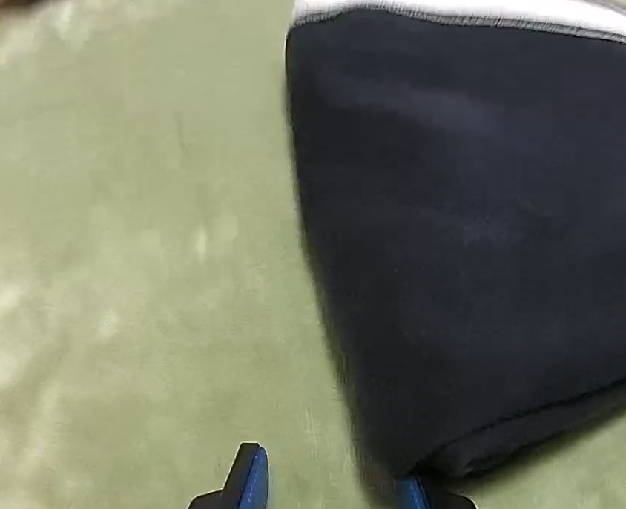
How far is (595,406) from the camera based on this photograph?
95 millimetres

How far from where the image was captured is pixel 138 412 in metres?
0.13

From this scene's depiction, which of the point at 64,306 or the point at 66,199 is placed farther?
the point at 66,199

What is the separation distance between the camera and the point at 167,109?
264mm

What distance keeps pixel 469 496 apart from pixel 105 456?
0.11 meters

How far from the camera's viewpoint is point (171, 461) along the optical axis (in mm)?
122

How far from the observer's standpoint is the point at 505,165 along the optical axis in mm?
149

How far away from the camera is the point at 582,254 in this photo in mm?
119

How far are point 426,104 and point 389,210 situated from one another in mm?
63

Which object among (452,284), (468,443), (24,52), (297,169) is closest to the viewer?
(468,443)

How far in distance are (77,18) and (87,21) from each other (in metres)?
0.04

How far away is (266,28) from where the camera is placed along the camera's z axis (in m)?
0.34

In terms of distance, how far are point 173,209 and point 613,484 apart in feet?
0.66

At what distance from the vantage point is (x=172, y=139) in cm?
23.8

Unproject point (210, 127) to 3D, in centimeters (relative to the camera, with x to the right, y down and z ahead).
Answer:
(-5.6, -7.1, 24.2)

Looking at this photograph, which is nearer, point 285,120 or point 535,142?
point 535,142

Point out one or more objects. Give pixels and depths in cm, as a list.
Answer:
- pants (524, 212): 13.1 cm

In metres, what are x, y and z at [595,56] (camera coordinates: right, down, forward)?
(0.159, -0.124, 0.211)
